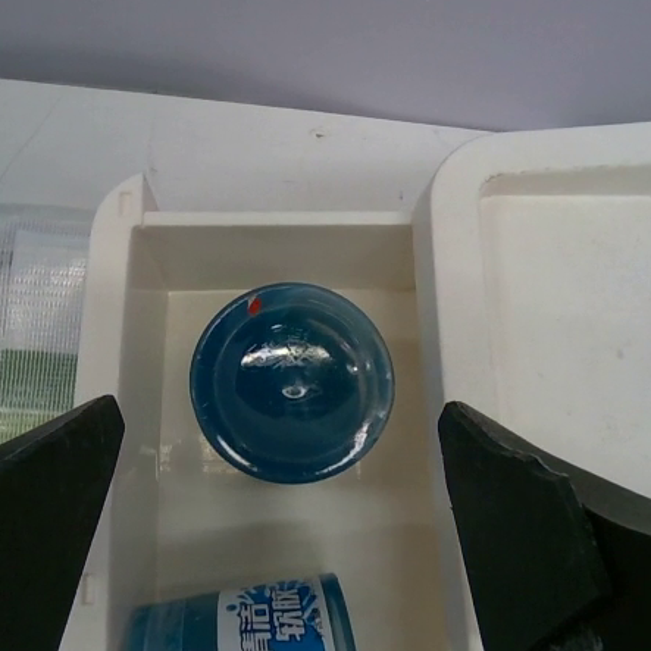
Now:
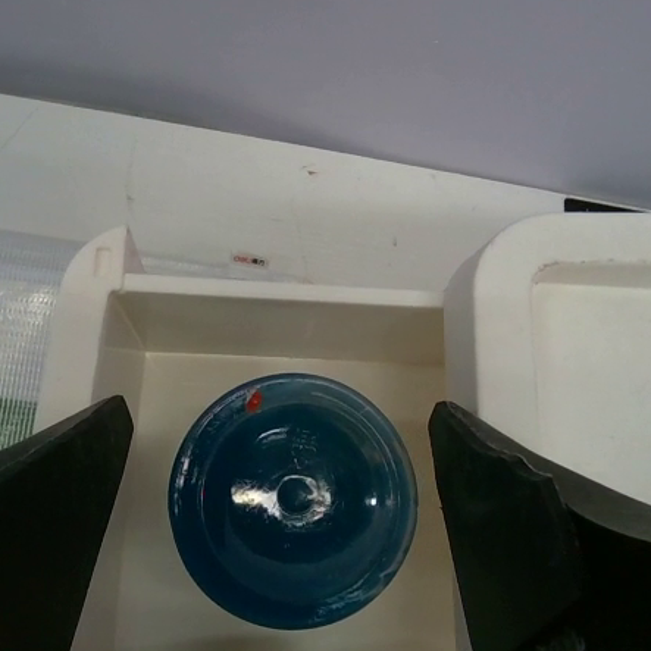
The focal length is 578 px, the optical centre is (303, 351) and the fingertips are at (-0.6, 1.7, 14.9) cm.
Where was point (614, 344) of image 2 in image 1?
[557, 243]
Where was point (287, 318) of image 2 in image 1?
[283, 243]
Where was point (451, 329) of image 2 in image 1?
[418, 244]
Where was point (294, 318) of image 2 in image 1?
[289, 243]
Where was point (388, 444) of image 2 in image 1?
[366, 332]
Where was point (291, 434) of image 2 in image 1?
[286, 332]
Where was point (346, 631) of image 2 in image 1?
[354, 516]
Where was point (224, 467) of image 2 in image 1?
[234, 358]
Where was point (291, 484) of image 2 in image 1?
[288, 371]
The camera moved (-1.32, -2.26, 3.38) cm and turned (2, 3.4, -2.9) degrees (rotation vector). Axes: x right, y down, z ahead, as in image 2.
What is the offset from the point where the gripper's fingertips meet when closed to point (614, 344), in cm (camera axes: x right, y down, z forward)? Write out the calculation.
In image 1: (557, 243)
Lens distortion: small
Corrected for the turn = (557, 243) rotated by (-2, -3.4, 2.9) degrees = (520, 278)
Disparity in x = 520 - 614 = -94 px
Pixels from centre = 520 - 303 = 217 px
Depth = (focal length * move right - pixels from centre * move ahead) / disparity = (578 * (-1.32) - 217 * 3.38) / (-94) = (-762.96 - 733.46) / (-94) = -1496.42 / (-94) = 15.9 cm
Right of the camera = (x - centre x) * depth / focal length = (614 - 303) * 15.9 / 578 = 8.6 cm
Down from the camera = (y - centre y) * depth / focal length = (344 - 351) * 15.9 / 578 = -0.2 cm
From the fingertips = (right, down, depth) - fingertips = (8.6, -0.2, 15.9) - (-0.6, 1.7, 14.9) = (9.2, -1.9, 1.0) cm
If I closed now, would that point be between the fingertips? no
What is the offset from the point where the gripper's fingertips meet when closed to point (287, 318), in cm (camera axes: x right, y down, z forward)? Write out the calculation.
In image 1: (283, 243)
Lens distortion: small
Corrected for the turn = (283, 243) rotated by (-2, -3.4, 2.9) degrees = (254, 262)
Disparity in y = 262 - 318 = -56 px
Pixels from centre = 262 - 351 = -89 px
Depth = (focal length * move down - pixels from centre * move ahead) / disparity = (578 * (-2.26) - (-89) * 3.38) / (-56) = (-1306.28 - (-300.82)) / (-56) = -1005.46 / (-56) = 18.0 cm
Right of the camera = (x - centre x) * depth / focal length = (287 - 303) * 18.0 / 578 = -0.5 cm
Down from the camera = (y - centre y) * depth / focal length = (318 - 351) * 18.0 / 578 = -1.0 cm
From the fingertips = (right, down, depth) - fingertips = (-0.5, -1.0, 18.0) - (-0.6, 1.7, 14.9) = (0.1, -2.7, 3.1) cm
If I closed now, would that point be between the fingertips? no
